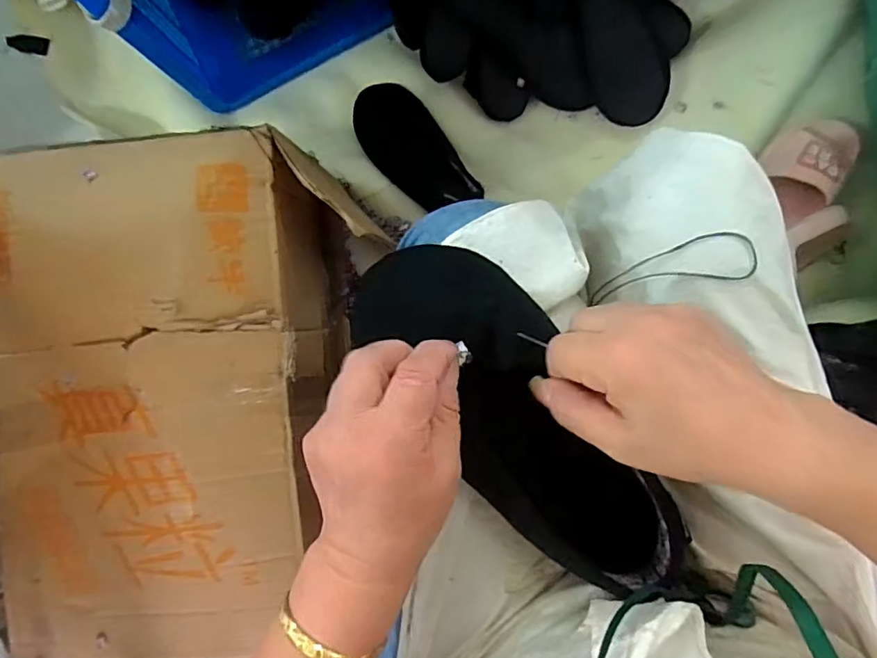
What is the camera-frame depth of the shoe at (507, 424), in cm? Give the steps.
Opposite edges: (388, 254), (662, 581)
Actual span parallel to the image plane ~ 25.2 cm
Span in pixels = sqrt((662 - 388)**2 + (581 - 254)**2) = 427 px
Focal length ~ 550 px
Distance from the camera = focal length * actual span / span in pixels = 550 * 25.2 / 427 = 32.5 cm
